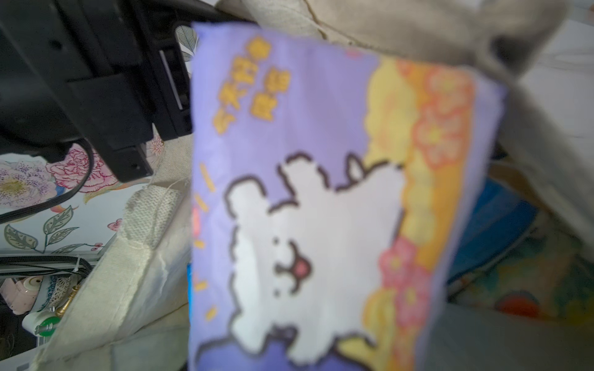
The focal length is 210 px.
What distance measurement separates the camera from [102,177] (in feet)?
1.495

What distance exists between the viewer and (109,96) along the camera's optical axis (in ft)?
0.240

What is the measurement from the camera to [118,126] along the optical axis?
7.9 cm

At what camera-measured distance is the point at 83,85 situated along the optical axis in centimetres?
6.8

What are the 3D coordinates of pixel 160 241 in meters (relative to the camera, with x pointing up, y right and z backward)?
(-0.040, -0.088, -0.141)

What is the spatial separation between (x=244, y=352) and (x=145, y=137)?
8.3cm

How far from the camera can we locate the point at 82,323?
0.137 metres

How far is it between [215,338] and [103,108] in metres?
0.081

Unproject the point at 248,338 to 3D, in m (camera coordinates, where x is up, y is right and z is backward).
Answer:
(-0.038, -0.011, -0.053)

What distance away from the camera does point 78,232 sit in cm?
50.2

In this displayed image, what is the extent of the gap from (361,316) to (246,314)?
0.099ft

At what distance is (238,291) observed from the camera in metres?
0.056

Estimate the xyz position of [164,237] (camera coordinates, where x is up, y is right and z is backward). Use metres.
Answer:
(-0.038, -0.086, -0.142)

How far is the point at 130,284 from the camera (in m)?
0.138

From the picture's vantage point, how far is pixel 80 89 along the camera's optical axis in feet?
0.224
